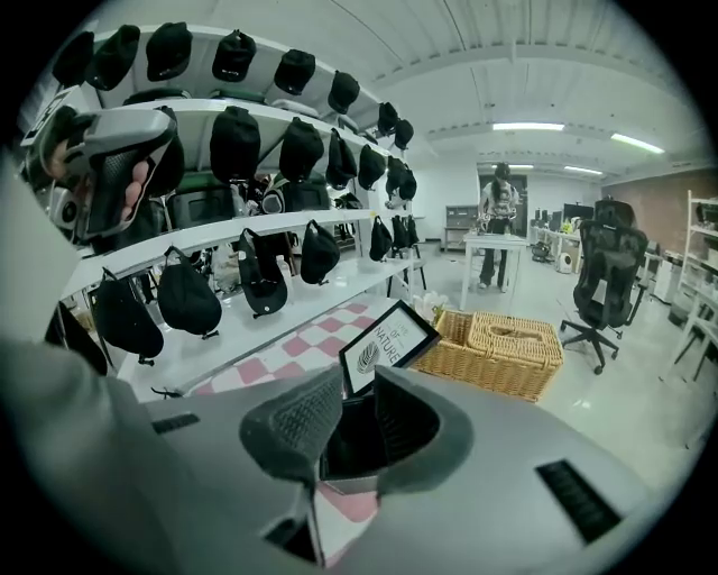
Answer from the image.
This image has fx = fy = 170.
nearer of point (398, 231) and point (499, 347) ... point (499, 347)
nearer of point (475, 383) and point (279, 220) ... point (475, 383)
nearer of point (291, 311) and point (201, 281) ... point (201, 281)
